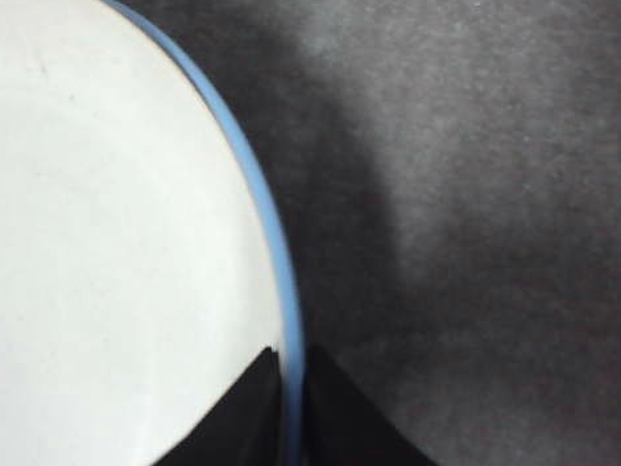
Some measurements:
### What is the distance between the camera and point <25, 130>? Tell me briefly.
Approximately 16 centimeters.

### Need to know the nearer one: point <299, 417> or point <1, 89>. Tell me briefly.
The closer one is point <299, 417>.

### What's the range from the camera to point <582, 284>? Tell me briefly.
Roughly 12 centimeters from the viewpoint.

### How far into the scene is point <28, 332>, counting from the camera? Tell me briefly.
It's about 16 centimeters away.

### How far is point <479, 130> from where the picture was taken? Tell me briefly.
Its depth is about 13 centimeters.

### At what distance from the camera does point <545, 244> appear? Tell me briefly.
Roughly 13 centimeters.

